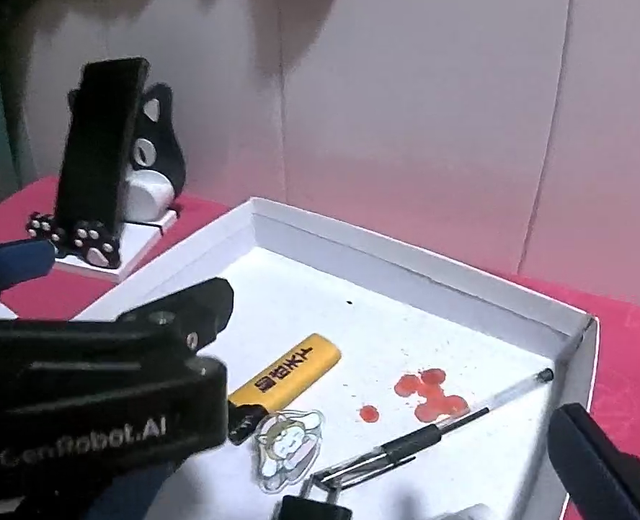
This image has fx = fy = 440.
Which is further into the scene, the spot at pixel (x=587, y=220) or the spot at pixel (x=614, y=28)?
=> the spot at pixel (x=587, y=220)
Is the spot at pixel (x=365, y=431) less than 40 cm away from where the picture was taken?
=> yes
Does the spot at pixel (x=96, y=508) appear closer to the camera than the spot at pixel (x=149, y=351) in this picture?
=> yes
